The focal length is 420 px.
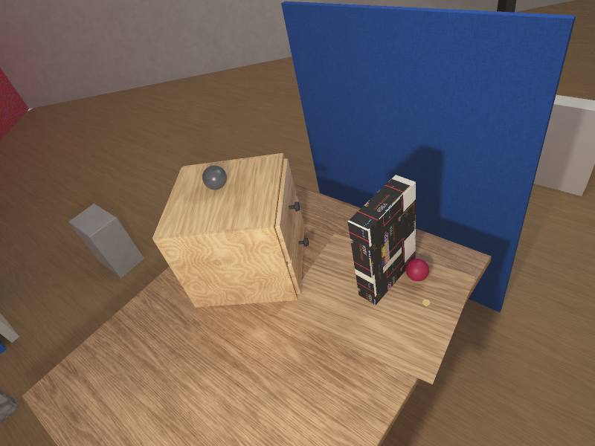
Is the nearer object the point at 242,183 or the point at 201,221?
the point at 201,221

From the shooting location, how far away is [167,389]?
3.563 feet

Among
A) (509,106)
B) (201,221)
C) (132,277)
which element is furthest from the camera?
(132,277)

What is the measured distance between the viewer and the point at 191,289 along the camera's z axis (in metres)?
1.196

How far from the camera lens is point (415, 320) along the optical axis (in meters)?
1.090

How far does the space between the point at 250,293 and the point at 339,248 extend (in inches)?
12.52

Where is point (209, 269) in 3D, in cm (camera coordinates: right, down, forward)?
(-23.8, 12.6, 112.7)

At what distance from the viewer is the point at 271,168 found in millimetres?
1178

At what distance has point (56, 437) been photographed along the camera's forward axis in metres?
1.050

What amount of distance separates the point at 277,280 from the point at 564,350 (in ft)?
3.868

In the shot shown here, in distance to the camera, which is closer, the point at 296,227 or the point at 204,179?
the point at 204,179

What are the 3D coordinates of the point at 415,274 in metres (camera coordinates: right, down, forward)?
(0.321, 0.141, 1.136)

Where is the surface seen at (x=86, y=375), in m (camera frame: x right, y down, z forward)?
(-0.587, 0.426, 1.163)

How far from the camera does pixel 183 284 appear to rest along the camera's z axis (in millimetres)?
1181

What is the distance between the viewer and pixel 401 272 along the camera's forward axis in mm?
1188

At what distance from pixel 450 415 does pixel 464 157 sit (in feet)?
2.962

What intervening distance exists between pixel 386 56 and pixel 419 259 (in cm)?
63.4

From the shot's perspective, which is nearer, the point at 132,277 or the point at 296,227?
the point at 296,227

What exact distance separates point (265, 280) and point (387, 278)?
0.335 meters

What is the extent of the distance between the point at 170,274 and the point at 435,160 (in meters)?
0.971

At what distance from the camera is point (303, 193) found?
154.8 cm

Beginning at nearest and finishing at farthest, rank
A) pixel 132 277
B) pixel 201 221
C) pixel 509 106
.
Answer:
pixel 201 221 < pixel 509 106 < pixel 132 277

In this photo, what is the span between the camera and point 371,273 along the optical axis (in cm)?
105.1
